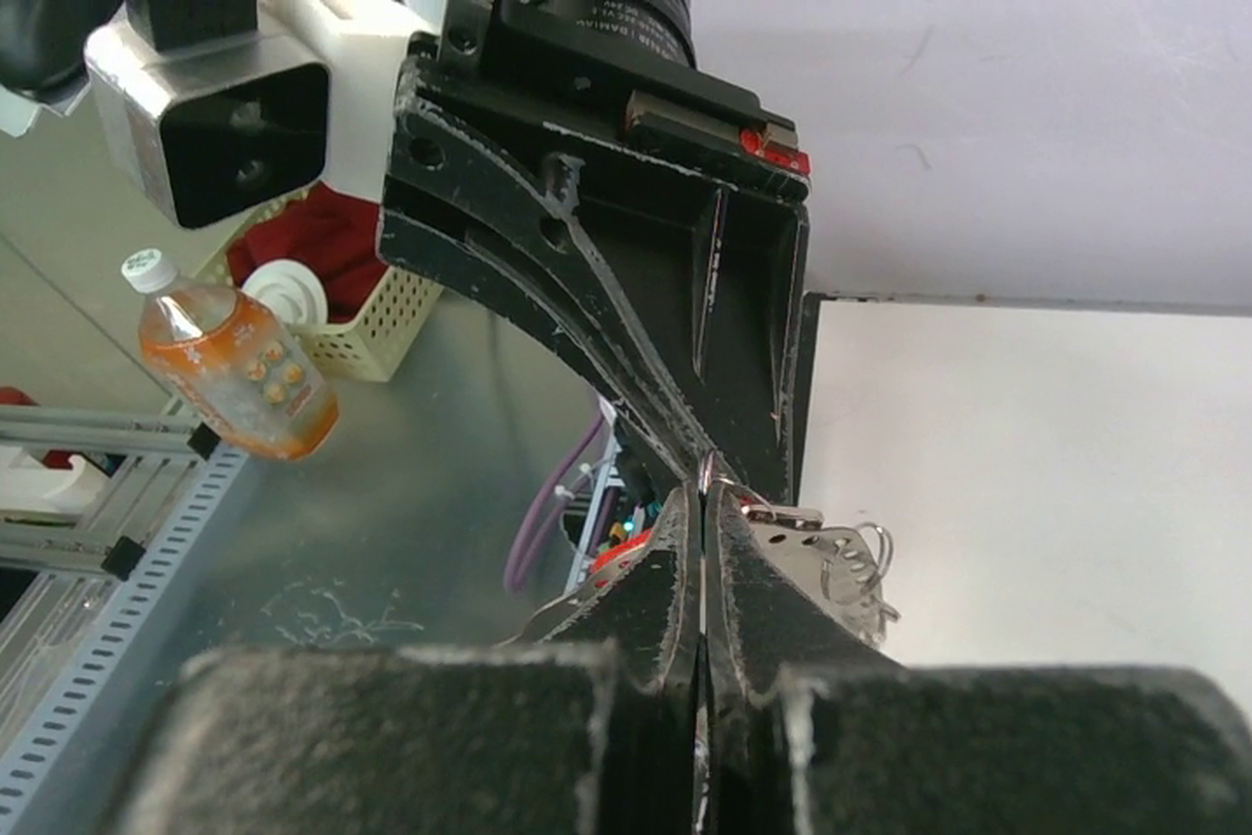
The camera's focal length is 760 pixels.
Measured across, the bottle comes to 3.6 inches.
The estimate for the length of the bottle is 7.8 inches.
